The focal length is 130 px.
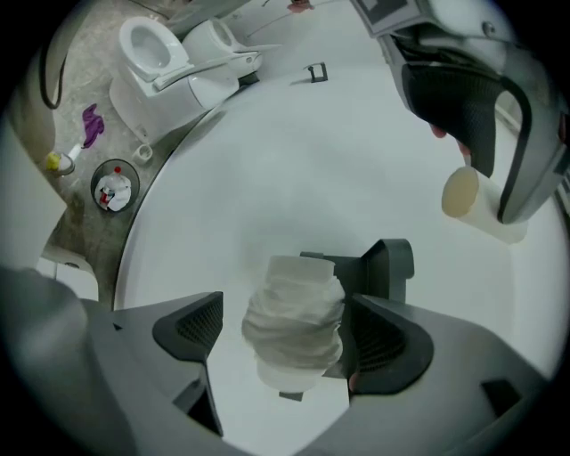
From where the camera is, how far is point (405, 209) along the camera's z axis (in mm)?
158

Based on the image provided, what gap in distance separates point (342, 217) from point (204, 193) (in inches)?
13.45

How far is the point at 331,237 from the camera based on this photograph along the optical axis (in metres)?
0.185

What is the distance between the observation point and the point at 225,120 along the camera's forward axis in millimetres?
530

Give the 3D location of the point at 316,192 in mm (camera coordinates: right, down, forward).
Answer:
(52, -57, 218)

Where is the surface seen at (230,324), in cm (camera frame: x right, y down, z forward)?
(-8.8, 15.6, 17.9)

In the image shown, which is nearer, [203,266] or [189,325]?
[189,325]

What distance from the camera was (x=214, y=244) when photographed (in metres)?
0.246

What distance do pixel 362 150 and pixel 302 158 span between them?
0.122 m

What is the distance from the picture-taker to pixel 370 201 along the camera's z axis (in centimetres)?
18.2

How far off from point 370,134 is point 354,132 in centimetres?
3.8

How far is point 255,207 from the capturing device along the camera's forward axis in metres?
0.247

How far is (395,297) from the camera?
6.8 cm

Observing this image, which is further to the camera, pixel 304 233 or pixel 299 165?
pixel 299 165

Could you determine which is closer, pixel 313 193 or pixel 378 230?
pixel 378 230

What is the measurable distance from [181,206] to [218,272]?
0.281 metres

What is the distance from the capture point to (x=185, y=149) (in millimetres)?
579
